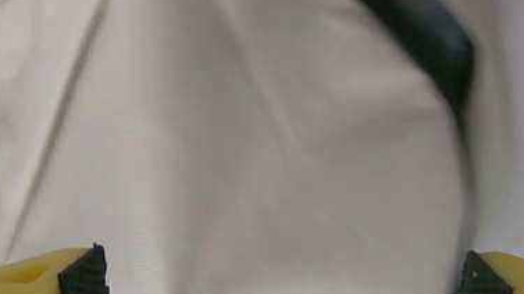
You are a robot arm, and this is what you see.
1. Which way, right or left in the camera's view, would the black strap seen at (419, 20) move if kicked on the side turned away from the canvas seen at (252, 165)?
left
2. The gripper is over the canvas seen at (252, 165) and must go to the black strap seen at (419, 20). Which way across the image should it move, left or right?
right
